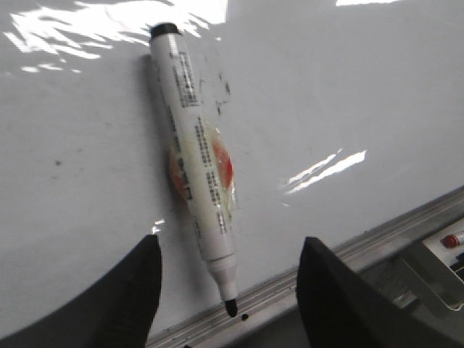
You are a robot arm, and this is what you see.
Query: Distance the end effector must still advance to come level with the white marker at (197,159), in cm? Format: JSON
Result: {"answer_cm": 4.3}
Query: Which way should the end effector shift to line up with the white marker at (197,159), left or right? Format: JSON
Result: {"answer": "left"}
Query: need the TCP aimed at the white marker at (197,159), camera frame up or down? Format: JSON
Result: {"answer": "up"}
